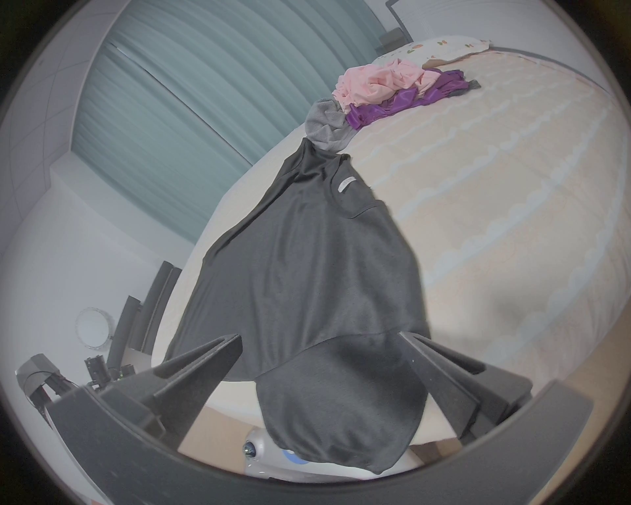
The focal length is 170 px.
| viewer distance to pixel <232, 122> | 119.2 cm |
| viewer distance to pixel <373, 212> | 18.7 cm |
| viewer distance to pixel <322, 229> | 23.5 cm |
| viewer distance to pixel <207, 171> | 151.6 cm |
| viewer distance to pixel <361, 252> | 17.5 cm |
